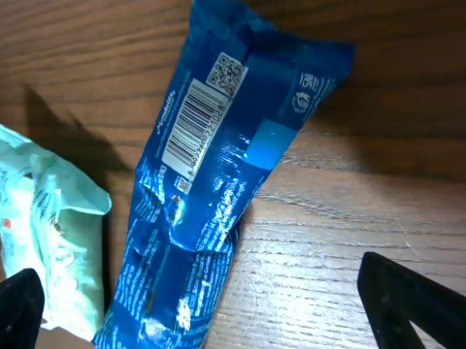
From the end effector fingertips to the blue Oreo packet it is 2.7 inches.
